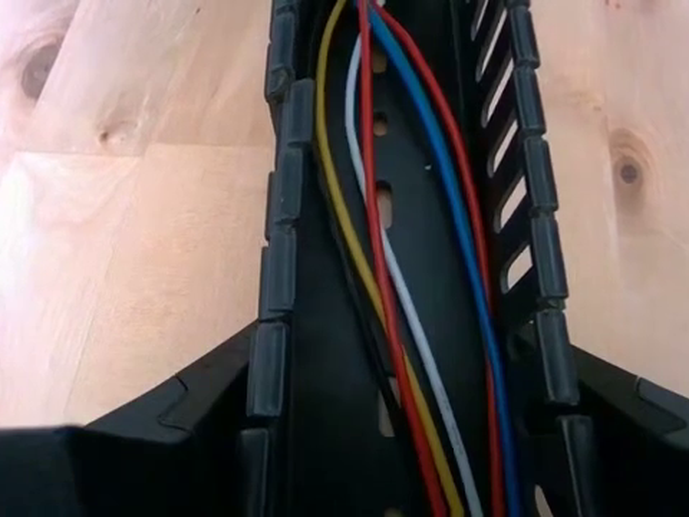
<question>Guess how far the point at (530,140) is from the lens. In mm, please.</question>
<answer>Roughly 84 mm</answer>
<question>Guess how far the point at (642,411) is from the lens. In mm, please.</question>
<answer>Roughly 63 mm</answer>
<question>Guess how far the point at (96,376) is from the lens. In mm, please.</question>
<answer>Roughly 119 mm</answer>
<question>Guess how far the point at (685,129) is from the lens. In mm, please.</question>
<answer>Roughly 122 mm</answer>
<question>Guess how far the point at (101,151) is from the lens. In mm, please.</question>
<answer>Roughly 144 mm</answer>
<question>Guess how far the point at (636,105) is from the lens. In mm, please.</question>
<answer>Roughly 127 mm</answer>
